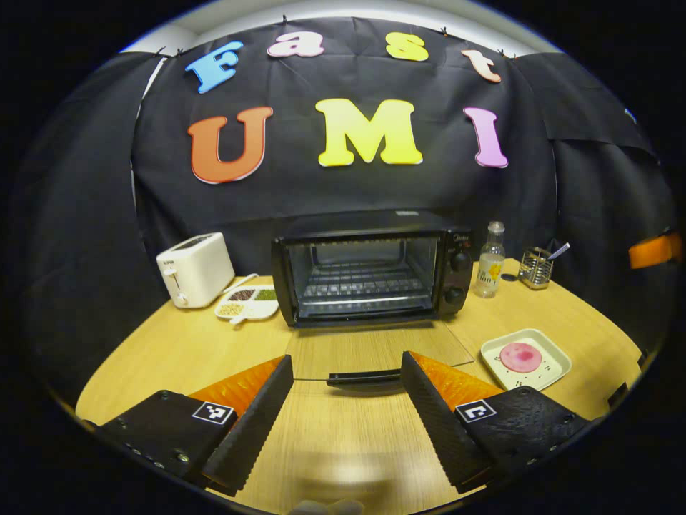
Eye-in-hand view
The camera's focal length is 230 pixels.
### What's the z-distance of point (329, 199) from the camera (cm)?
Point (329, 199) sits about 73 cm away.

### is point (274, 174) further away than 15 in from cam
Yes.

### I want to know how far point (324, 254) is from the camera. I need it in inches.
The depth is 24 in.

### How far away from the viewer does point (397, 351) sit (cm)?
Around 35 cm.

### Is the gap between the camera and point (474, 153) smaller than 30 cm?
No.

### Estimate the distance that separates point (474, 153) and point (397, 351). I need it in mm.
Approximately 819 mm.

